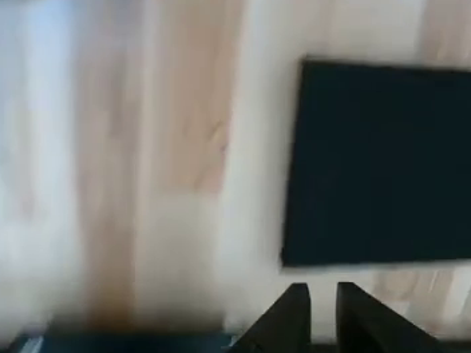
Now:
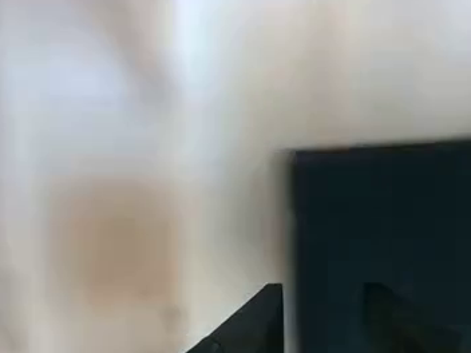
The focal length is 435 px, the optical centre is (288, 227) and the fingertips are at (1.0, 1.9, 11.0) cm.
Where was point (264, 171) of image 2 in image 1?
[285, 68]
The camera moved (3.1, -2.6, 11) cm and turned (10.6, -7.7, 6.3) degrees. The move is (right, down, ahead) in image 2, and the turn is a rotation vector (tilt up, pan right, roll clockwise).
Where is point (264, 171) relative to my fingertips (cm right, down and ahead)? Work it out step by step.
Match in image 1: (285, 68)
Lens distortion: small
Without the rotation = (285, 68) rotated by (-10.6, 7.7, -6.3) degrees = (330, 152)
Parallax in x = 330 − 264 = 66 px
Pixels from centre = 330 − 288 = 42 px
Depth = (focal length × move right − pixels from centre × move ahead) / parallax = (435 × 3.1 − 42 × 11) / 66 = (1348.5 − 462) / 66 = 886.5 / 66 = 13.4 cm
Right of the camera = (x − centre x) × depth / focal length = (264 − 288) × 13.4 / 435 = -0.7 cm
Down from the camera = (y − centre y) × depth / focal length = (171 − 227) × 13.4 / 435 = -1.7 cm
Offset = (right, down, depth) − fingertips = (-0.7, -1.7, 13.4) − (1.0, 1.9, 11.0) = (-1.7, -3.6, 2.4) cm
Between the fingers? no
